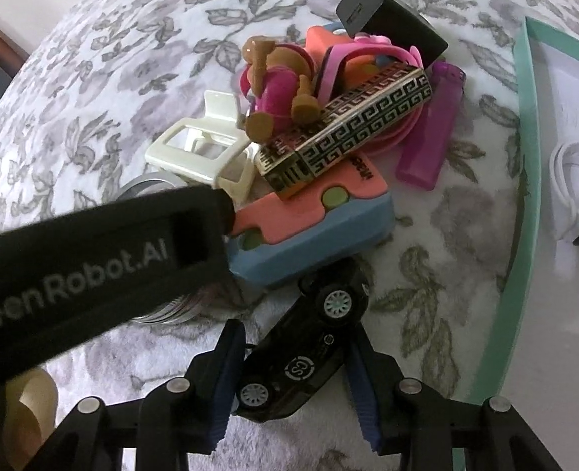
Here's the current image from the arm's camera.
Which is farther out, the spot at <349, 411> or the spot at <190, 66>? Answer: spot at <190, 66>
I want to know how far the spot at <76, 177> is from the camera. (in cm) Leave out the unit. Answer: 20.3
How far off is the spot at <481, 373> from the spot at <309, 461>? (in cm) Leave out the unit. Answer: 8.4
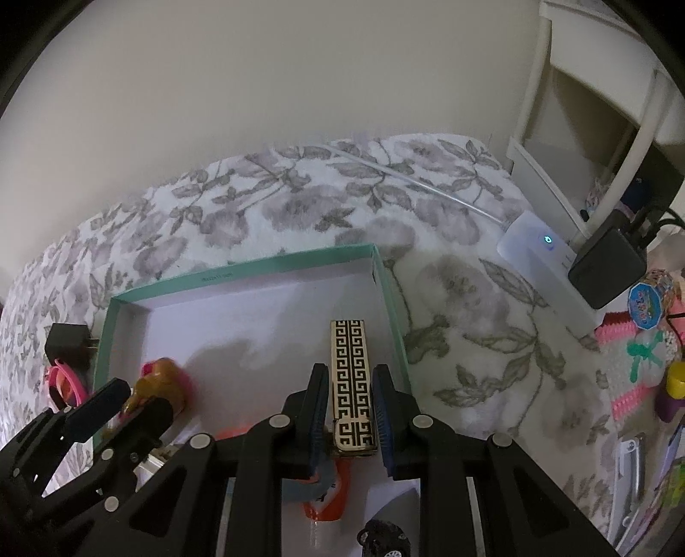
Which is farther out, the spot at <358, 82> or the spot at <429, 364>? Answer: spot at <358, 82>
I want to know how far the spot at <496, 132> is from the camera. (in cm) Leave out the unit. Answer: 30.0
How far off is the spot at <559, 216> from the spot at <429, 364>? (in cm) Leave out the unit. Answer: 28.5
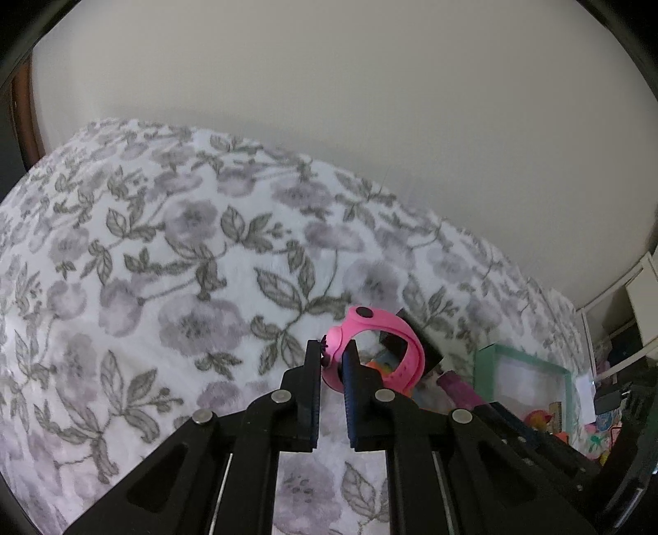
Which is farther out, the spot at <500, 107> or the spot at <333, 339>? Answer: spot at <500, 107>
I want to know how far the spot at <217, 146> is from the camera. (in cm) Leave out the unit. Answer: 31.8
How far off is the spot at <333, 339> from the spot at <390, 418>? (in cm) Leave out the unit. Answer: 5.1
